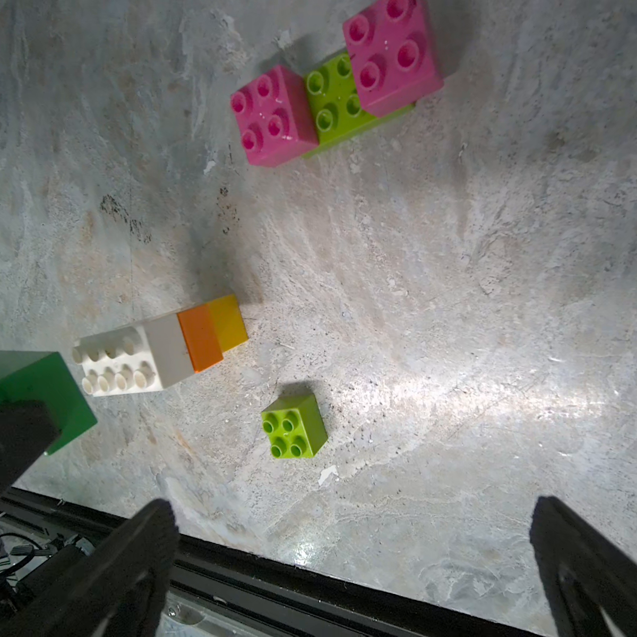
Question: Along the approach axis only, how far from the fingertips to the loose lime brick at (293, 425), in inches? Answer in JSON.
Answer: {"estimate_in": 4.1}

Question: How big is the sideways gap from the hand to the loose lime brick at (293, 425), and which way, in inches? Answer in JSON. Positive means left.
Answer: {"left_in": 1.3}

